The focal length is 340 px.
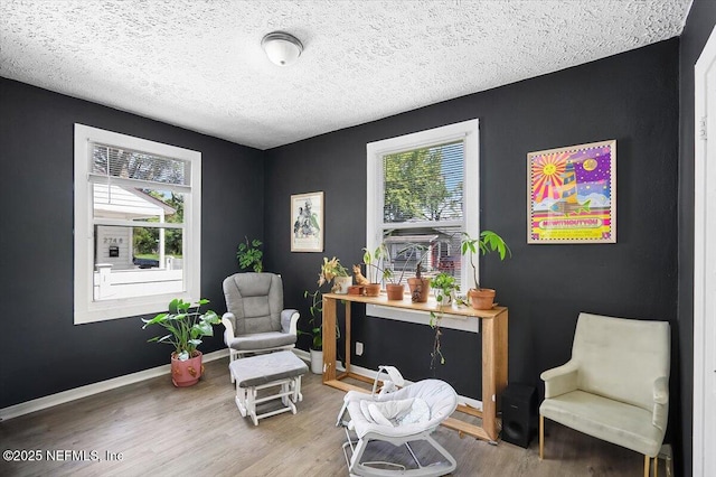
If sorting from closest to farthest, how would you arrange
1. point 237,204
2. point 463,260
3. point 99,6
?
point 99,6 → point 463,260 → point 237,204

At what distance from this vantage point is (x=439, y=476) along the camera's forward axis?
1.95 meters

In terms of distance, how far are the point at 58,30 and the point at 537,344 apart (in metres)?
3.73

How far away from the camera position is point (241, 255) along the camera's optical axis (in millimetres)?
4238

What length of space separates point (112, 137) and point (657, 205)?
437cm

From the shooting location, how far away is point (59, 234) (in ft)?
9.35

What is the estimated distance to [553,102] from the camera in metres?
2.49

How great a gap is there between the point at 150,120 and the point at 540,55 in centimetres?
355

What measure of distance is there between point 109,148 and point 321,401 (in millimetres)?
3063

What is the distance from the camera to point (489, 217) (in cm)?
275

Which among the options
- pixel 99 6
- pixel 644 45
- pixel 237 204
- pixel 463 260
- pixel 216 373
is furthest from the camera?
pixel 237 204

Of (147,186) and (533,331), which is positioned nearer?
(533,331)

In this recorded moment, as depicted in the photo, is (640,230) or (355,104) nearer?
(640,230)

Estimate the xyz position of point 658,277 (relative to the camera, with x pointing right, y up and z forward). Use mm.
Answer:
(1876, -241, 2111)

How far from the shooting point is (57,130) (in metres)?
2.86

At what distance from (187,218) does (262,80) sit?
76.7 inches

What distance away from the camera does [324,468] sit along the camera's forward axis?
2033 mm

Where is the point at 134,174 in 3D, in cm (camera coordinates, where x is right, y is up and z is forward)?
(-223, 64, 338)

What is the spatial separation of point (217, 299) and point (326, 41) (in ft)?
10.2

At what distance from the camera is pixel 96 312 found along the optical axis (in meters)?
3.07

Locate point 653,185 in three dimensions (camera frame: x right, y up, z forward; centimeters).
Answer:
(186, 33, 212)

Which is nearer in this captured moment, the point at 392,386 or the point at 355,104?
the point at 392,386

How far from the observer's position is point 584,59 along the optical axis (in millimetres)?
2318
